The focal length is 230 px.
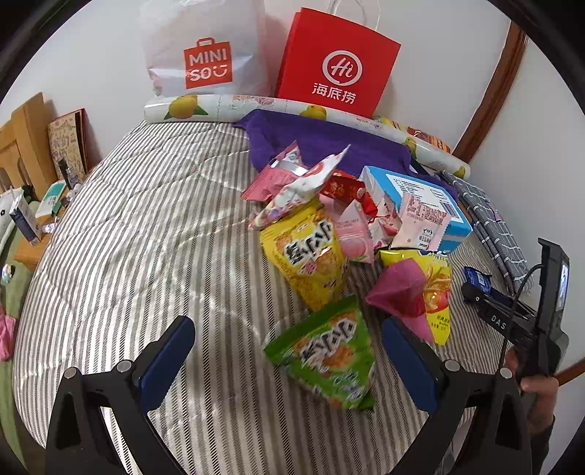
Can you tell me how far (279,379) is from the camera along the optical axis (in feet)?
0.446

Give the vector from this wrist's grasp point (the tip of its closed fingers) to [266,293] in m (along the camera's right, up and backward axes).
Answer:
(-0.017, 0.004, -0.043)

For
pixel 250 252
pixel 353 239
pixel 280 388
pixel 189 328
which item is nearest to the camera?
pixel 189 328

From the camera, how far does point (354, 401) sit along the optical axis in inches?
3.44

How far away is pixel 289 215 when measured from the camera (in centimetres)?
16.4

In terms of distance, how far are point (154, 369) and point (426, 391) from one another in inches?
3.92

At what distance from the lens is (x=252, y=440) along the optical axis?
0.348ft

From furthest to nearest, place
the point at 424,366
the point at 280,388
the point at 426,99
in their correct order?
the point at 426,99
the point at 280,388
the point at 424,366

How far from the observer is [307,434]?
0.114 meters

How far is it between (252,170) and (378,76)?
372 mm

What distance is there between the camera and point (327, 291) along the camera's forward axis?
0.154 metres

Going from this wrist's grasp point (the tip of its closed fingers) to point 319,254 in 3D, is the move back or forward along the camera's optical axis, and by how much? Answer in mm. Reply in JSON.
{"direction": "forward", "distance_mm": 20}

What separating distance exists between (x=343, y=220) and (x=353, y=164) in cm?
23.3

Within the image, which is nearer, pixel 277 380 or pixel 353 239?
pixel 277 380

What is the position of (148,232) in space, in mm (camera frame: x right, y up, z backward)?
(-133, 20, -185)

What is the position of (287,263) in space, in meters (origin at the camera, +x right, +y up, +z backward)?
(0.000, -0.007, -0.167)

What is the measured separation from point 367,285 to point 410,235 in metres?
0.061

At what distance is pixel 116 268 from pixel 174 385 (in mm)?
110

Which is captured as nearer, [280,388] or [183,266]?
[280,388]

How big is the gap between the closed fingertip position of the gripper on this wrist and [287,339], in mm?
27

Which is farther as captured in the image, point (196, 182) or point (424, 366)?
point (196, 182)

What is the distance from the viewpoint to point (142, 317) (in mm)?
137

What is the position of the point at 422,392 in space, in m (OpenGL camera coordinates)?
(0.050, -0.052, -0.061)

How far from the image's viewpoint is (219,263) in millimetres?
181

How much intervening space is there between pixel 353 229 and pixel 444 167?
1.824 feet

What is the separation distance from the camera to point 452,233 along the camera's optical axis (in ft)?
0.746

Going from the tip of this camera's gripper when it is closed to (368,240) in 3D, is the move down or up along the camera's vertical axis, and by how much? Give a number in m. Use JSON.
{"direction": "up", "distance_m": 0.045}
